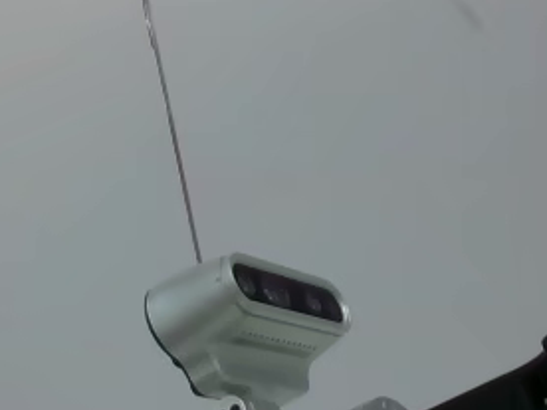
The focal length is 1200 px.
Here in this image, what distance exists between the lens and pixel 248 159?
0.882 m

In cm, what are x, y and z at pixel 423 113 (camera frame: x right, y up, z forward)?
(11.2, 6.8, 90.7)

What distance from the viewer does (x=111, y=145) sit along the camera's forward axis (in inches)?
34.10

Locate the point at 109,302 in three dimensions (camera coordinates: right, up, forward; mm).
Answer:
(-118, -70, 859)

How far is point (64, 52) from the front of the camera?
0.865 meters

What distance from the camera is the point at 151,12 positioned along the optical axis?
87.9 centimetres

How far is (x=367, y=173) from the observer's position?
2.939ft

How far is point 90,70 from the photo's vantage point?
2.846 ft

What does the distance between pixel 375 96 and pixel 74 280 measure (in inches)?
10.28

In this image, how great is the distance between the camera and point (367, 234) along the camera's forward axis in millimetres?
893

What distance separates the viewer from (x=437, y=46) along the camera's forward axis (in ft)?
2.993

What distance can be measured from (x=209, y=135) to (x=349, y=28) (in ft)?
0.436

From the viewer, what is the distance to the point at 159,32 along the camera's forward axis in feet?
2.878

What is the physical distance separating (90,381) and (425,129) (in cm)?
31.0

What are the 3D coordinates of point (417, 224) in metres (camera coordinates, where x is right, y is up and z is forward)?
(0.108, -0.015, 0.900)

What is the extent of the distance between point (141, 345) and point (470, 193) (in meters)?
0.272

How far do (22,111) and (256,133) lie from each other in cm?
16.8

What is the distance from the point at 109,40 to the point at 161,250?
0.155 m
